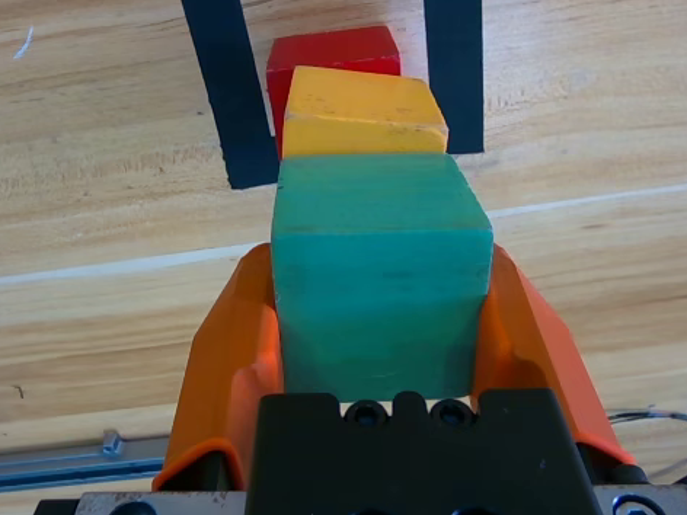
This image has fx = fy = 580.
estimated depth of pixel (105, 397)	30 cm
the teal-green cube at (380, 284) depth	11 cm
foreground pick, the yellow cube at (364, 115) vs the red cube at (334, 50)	The yellow cube
